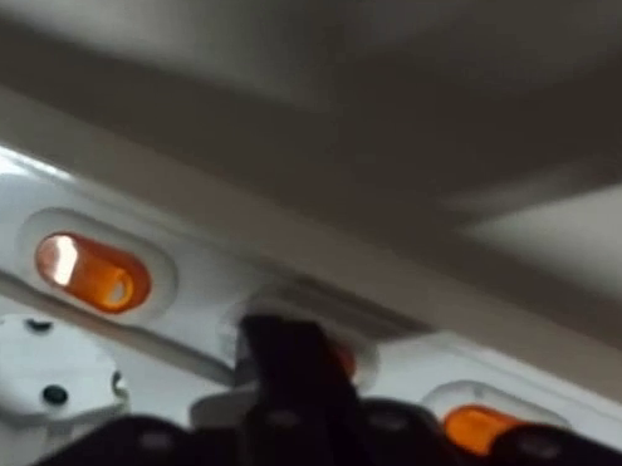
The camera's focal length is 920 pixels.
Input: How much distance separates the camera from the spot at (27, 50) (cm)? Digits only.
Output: 18.9
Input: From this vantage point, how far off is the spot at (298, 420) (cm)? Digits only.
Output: 12.9
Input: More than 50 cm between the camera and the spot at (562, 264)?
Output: No
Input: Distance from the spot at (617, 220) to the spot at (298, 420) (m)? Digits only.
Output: 0.113
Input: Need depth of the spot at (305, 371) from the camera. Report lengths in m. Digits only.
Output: 0.148
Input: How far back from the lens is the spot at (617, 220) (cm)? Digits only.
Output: 21.7
